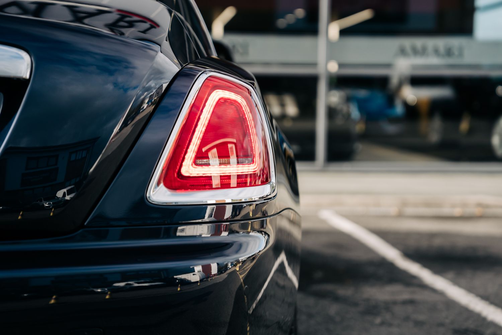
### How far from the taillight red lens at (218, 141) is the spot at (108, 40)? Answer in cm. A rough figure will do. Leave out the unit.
37

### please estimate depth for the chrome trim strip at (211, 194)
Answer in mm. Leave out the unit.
1956

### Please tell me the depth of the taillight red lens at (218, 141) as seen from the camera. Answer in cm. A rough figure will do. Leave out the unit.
201

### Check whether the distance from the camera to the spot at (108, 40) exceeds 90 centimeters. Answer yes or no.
Yes

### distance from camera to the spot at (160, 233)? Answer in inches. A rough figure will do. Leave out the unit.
74

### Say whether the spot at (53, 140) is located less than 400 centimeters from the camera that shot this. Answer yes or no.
Yes

